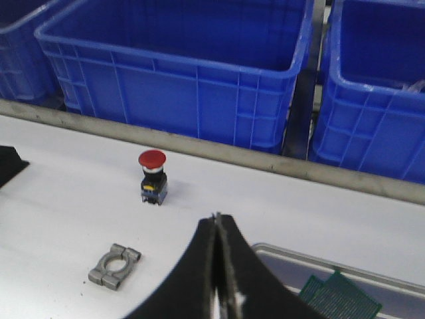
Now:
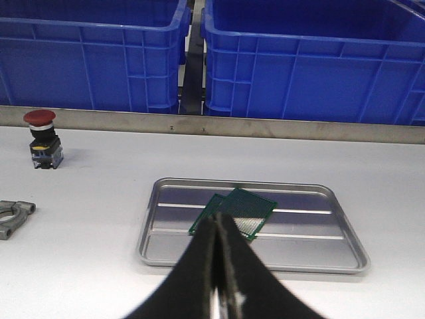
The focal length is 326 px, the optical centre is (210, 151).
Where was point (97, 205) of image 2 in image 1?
hidden
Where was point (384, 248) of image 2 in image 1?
out of view
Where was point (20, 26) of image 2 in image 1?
[142, 59]
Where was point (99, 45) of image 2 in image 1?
[213, 84]
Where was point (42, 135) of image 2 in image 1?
[153, 176]
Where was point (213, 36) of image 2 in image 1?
[337, 87]
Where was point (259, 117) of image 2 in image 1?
[374, 171]
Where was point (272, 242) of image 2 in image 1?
out of view
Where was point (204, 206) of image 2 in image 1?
[299, 290]
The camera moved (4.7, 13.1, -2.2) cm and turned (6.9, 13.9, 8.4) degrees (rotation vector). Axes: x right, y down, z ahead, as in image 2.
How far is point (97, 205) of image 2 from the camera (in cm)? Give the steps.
Same point in image 1: hidden, so can't triangulate
Depth by eye ≈ 40.3 cm
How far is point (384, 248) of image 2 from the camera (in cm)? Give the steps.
Same point in image 1: out of view, so can't triangulate
Depth by eye ≈ 36.5 cm
